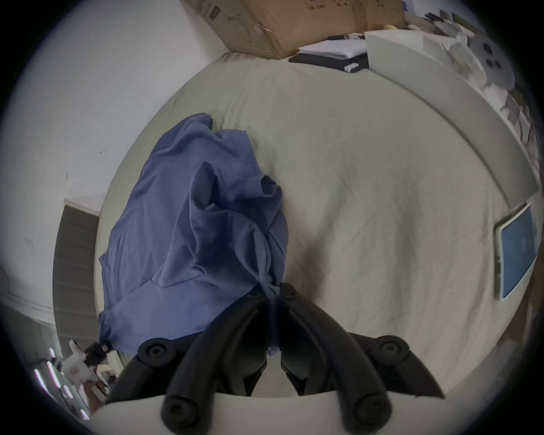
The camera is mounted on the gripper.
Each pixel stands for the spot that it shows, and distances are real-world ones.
how far apart the point at (302, 329) and the point at (287, 267)
2.6 inches

Find which of the point at (339, 105) and the point at (384, 190) lies farther from the camera.
My answer is the point at (339, 105).

Taking depth into account, what's the distance between the point at (371, 232) and the point at (339, 105)?
About 5.8 inches apart.

am i right that the point at (184, 106) is further from camera than the point at (287, 267)
Reply YES or NO.
YES

